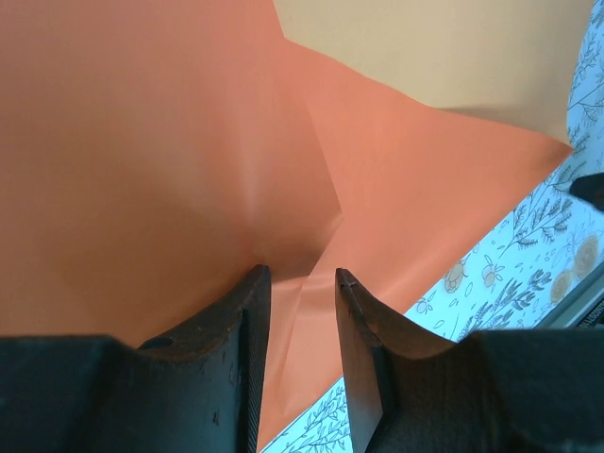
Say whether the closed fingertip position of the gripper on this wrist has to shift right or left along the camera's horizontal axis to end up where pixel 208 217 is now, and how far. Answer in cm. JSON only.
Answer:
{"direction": "left", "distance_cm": 3.4}

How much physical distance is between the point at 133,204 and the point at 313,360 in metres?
0.11

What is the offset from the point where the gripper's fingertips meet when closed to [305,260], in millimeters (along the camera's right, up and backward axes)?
(2, 4, -10)

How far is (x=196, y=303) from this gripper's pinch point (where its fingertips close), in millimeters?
42

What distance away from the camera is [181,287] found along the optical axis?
0.14 metres

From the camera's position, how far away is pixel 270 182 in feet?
0.47

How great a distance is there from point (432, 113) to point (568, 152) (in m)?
0.14

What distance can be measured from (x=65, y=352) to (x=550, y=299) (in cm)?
35.1

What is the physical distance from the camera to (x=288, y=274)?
0.16m

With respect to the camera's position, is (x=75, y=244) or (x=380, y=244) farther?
(x=380, y=244)

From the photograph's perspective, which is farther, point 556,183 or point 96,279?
point 556,183

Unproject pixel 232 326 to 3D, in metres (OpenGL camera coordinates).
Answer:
(-0.015, -0.023, -0.085)

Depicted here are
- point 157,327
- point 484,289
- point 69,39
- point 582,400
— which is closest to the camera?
point 582,400

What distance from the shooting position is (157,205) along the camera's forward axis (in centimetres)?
12.5

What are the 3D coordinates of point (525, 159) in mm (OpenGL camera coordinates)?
(142, 43, -229)

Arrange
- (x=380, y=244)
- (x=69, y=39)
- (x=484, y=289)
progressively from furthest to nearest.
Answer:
(x=484, y=289) > (x=380, y=244) > (x=69, y=39)

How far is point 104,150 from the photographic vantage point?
0.11m

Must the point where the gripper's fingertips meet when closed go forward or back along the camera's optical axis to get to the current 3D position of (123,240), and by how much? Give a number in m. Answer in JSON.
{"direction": "back", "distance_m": 0.026}

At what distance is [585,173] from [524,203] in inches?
3.14

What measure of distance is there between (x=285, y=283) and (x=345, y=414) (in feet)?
0.32

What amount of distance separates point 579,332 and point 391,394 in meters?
0.03

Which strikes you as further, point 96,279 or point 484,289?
point 484,289

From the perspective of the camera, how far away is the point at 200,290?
0.459 ft

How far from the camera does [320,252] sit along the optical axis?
0.16 metres

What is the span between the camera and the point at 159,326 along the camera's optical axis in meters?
0.14

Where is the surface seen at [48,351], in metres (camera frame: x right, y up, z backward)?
(-0.023, -0.011, -0.033)

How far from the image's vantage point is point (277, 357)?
0.16 metres
